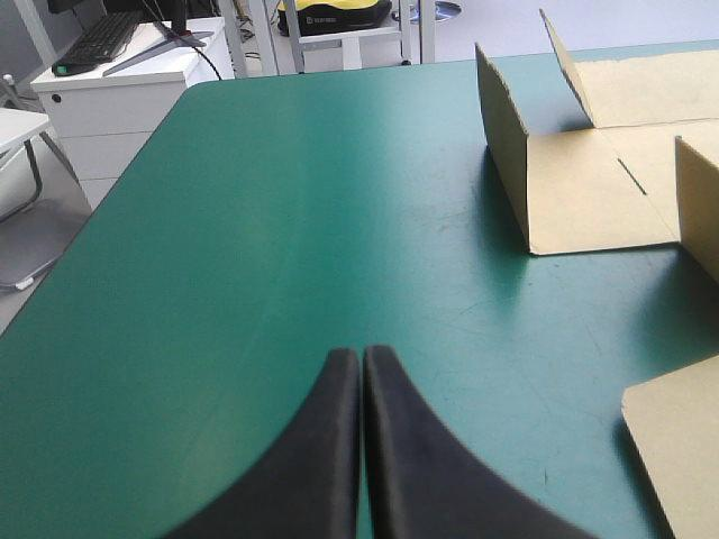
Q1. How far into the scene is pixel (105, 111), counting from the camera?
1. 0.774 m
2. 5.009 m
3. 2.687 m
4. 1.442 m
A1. 4. 1.442 m

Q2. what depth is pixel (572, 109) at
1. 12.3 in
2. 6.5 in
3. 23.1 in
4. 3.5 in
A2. 3. 23.1 in

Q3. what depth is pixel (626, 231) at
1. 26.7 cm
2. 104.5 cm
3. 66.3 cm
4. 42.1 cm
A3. 4. 42.1 cm

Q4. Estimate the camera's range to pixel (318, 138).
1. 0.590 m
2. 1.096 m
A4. 1. 0.590 m

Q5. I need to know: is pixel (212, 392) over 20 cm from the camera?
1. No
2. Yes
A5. 2. Yes

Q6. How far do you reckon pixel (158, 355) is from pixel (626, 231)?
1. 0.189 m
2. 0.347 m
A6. 2. 0.347 m

